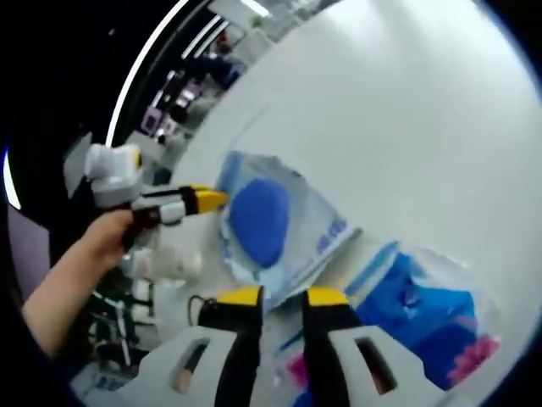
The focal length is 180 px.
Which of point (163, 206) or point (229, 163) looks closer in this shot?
point (163, 206)

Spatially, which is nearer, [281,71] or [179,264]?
[179,264]

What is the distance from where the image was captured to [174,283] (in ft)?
0.960

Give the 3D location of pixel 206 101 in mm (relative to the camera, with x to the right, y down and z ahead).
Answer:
(-948, -1370, 1905)

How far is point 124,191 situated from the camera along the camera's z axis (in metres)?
0.147

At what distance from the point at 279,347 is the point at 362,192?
148 millimetres

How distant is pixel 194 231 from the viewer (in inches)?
13.59

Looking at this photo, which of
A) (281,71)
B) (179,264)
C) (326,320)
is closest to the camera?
(326,320)

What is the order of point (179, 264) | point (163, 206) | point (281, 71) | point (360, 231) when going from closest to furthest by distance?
point (360, 231)
point (163, 206)
point (179, 264)
point (281, 71)

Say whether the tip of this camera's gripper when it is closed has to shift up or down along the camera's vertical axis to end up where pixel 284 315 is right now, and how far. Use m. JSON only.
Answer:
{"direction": "down", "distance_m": 0.037}

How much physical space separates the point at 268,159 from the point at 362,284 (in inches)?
6.10

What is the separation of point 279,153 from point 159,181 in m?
3.553

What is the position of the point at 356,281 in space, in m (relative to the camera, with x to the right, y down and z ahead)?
(0.050, 0.049, 0.103)

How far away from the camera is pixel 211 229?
0.927 feet

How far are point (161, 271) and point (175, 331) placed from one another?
0.673ft

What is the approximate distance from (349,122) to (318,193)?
84 millimetres

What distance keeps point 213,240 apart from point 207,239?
1.18 inches

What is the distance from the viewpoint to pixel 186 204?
0.670 ft

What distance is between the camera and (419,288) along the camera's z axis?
62 millimetres

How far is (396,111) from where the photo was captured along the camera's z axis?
0.118 meters

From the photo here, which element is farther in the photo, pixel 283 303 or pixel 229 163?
pixel 229 163

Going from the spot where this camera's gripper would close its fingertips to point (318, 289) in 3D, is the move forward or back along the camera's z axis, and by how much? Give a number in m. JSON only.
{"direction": "back", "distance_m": 0.029}

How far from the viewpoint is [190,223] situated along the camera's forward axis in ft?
1.239

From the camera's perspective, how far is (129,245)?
0.164m

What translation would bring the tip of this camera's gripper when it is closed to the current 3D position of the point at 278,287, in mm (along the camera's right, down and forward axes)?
(-12, 11, 9)

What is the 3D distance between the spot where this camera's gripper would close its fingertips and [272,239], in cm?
4.4

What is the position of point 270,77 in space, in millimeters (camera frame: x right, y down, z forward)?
(-22, -327, 370)
